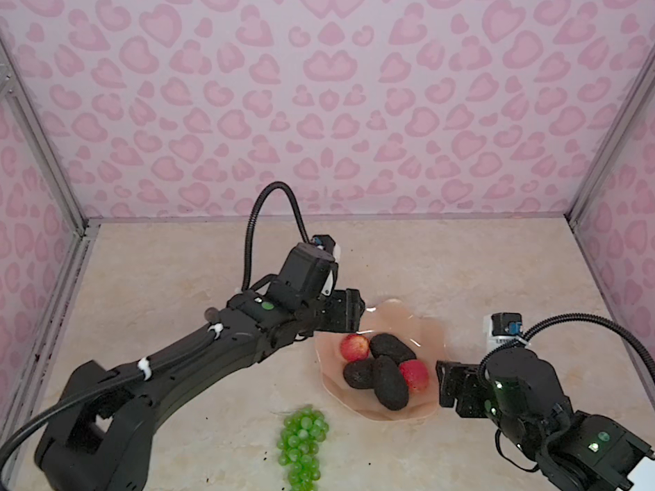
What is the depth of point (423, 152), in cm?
113.3
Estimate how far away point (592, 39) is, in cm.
94.1
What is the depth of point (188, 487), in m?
0.849
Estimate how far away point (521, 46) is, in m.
0.958
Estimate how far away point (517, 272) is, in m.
1.133
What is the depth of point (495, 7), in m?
0.902
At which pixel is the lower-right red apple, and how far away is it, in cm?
(417, 376), 90.0 cm
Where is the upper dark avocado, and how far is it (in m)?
(358, 373), 0.916 m
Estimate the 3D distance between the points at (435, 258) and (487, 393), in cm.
51.7
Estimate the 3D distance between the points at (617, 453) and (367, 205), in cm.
80.4
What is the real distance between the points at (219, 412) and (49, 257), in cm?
55.2
